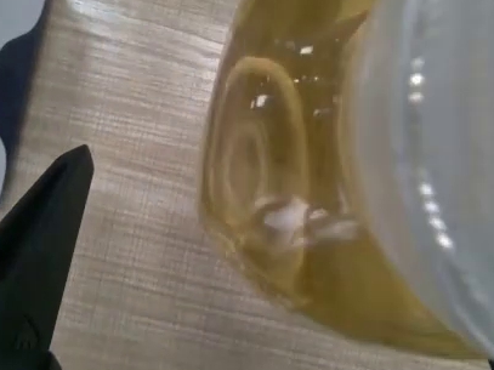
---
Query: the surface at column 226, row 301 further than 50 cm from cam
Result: no
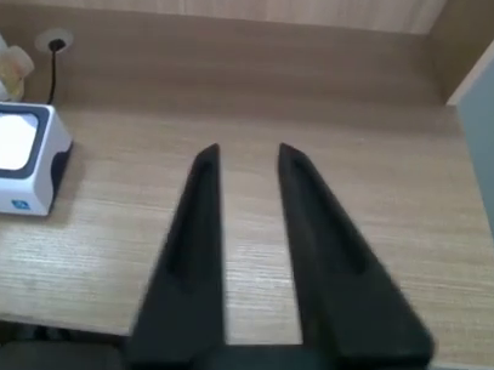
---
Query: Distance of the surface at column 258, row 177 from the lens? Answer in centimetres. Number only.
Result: 39.9
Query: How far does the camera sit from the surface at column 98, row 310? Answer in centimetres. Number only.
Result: 31.8
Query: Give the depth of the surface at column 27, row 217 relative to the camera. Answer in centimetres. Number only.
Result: 35.4
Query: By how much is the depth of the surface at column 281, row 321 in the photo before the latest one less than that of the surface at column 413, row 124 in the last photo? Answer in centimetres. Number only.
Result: 23.1
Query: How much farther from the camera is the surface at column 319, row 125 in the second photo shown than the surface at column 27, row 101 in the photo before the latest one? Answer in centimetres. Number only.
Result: 23.7
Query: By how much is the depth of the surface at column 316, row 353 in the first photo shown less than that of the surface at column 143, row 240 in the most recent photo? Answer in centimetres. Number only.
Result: 13.2
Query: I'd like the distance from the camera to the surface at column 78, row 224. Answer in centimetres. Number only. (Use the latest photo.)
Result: 35.4
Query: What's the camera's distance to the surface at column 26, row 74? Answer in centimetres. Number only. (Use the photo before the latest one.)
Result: 19.6
